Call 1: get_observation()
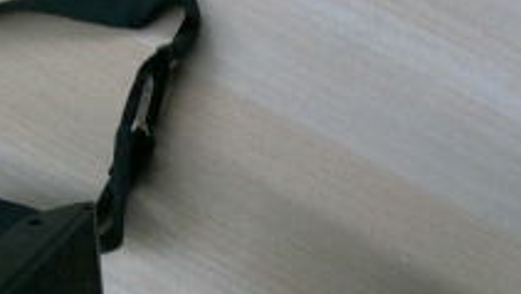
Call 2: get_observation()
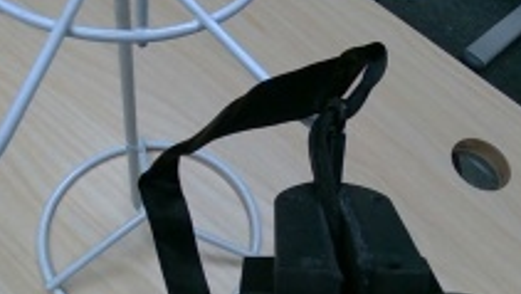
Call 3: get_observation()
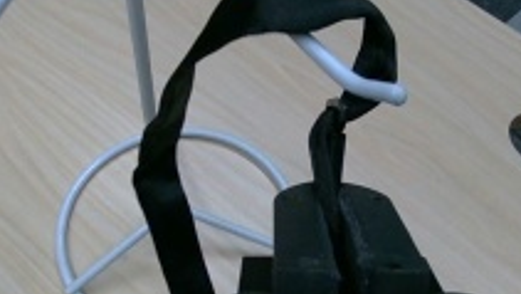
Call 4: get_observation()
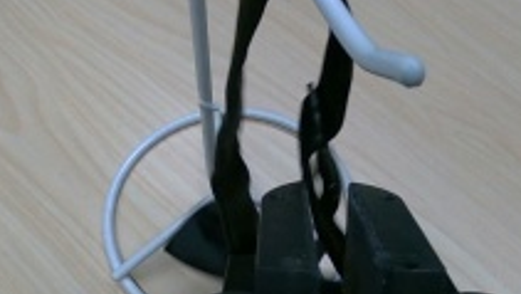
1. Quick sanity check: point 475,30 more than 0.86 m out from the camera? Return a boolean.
false
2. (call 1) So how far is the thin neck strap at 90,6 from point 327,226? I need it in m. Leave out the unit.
0.097
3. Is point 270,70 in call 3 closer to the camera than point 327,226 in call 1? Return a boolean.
false
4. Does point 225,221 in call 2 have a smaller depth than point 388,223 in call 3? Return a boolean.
false
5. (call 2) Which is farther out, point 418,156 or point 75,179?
point 418,156
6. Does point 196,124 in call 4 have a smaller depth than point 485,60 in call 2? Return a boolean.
true
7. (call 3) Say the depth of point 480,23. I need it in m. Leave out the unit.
0.433
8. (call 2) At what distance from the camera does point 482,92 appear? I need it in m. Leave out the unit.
0.465
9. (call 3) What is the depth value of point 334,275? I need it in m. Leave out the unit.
0.076
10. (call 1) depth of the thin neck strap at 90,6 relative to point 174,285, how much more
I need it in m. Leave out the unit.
0.022
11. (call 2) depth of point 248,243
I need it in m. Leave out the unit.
0.346
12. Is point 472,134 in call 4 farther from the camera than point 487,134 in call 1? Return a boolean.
true
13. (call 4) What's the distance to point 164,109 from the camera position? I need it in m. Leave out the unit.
0.331
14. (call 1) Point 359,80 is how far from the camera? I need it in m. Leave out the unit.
0.147
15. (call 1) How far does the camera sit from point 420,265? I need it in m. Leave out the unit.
0.133
